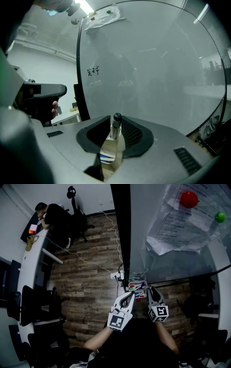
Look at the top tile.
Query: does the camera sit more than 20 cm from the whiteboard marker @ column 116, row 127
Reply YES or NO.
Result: NO
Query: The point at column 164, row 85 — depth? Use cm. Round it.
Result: About 12 cm
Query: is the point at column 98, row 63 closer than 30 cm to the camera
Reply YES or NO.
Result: YES
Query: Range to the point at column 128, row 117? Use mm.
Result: About 98 mm
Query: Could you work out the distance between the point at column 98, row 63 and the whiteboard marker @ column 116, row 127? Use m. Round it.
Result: About 0.19 m
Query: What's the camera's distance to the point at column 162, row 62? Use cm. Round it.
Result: About 12 cm
